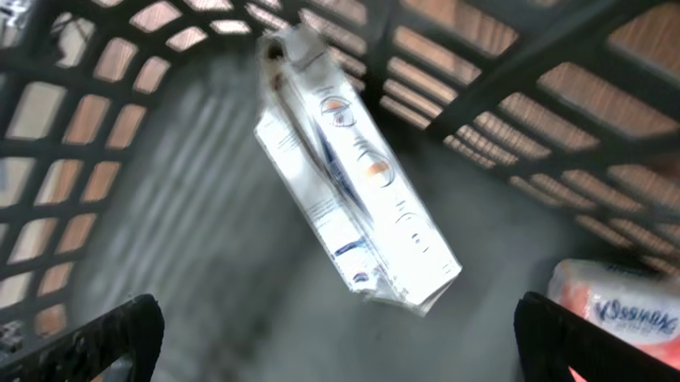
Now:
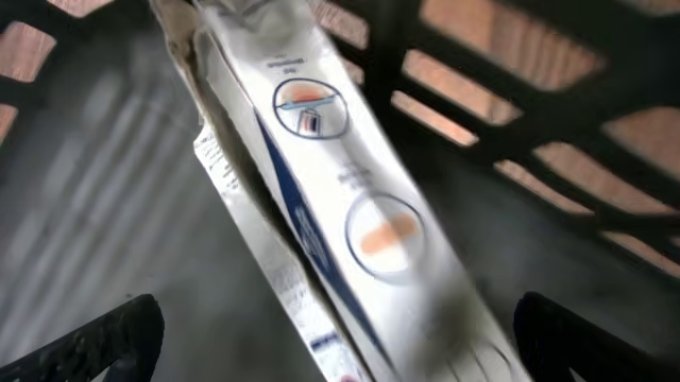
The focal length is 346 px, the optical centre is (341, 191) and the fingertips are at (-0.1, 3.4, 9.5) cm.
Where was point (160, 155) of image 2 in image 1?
[231, 137]
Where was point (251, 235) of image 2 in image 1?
[297, 183]
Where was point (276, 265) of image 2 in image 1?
[312, 207]
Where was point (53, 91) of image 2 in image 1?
[164, 97]
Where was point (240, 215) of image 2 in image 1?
[288, 176]
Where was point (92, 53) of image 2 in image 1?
[186, 71]
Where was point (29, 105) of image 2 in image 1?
[150, 106]
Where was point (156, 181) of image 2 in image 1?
[228, 155]
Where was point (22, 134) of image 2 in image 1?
[143, 125]
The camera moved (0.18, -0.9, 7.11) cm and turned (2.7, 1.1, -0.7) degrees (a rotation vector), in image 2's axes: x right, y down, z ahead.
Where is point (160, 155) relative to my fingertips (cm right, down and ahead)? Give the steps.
In image 1: (231, 137)
Lens distortion: small
With the camera's turn undone = (231, 137) rotated by (-2.7, -1.1, 0.7) degrees = (225, 152)
Parallax in x = 225 - 160 = 65 px
Pixels from centre = 225 - 341 = -116 px
Depth = (focal length * move right - pixels from centre * move ahead) / parallax = (346 * 0.18 - (-116) * 7.11) / 65 = (62.28 - (-824.76)) / 65 = 887.04 / 65 = 13.6 cm
Right of the camera = (x - centre x) * depth / focal length = (160 - 341) * 13.6 / 346 = -7.1 cm
Down from the camera = (y - centre y) * depth / focal length = (155 - 191) * 13.6 / 346 = -1.4 cm
From the fingertips = (right, down, depth) - fingertips = (-7.1, -1.4, 13.6) - (-0.1, 3.4, 9.5) = (-7.0, -4.8, 4.1) cm
Would the fingertips close on that exact spot? no
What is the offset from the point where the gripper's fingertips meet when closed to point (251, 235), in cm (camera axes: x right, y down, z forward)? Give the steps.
In image 1: (297, 183)
Lens distortion: small
With the camera's turn undone = (297, 183) rotated by (-2.7, -1.1, 0.7) degrees = (290, 199)
Parallax in x = 290 - 251 = 39 px
Pixels from centre = 290 - 341 = -51 px
Depth = (focal length * move right - pixels from centre * move ahead) / parallax = (346 * 0.18 - (-51) * 7.11) / 39 = (62.28 - (-362.61)) / 39 = 424.89 / 39 = 10.9 cm
Right of the camera = (x - centre x) * depth / focal length = (251 - 341) * 10.9 / 346 = -2.8 cm
Down from the camera = (y - centre y) * depth / focal length = (235 - 191) * 10.9 / 346 = 1.4 cm
From the fingertips = (right, down, depth) - fingertips = (-2.8, 1.4, 10.9) - (-0.1, 3.4, 9.5) = (-2.7, -2.0, 1.4) cm
Would the fingertips close on that exact spot? no
